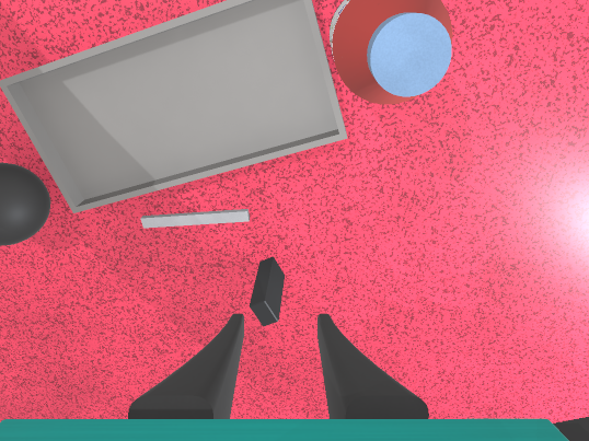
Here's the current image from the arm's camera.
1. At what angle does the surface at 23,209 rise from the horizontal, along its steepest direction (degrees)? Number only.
63
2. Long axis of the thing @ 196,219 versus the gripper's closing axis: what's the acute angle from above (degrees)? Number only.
7
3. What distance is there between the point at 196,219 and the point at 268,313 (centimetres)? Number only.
10
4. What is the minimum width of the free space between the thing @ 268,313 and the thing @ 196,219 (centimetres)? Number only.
4
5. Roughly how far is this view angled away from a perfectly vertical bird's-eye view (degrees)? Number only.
28
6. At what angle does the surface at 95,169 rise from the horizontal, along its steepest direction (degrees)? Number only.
0
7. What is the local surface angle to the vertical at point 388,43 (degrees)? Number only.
90
